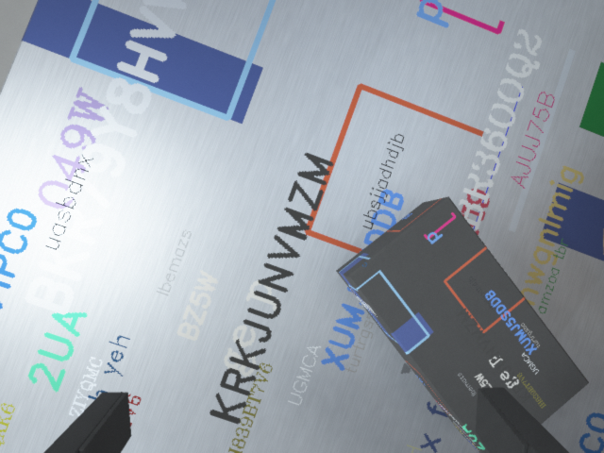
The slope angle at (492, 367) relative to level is 0°.
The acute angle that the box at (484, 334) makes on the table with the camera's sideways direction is 52°.
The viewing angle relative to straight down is 4°.
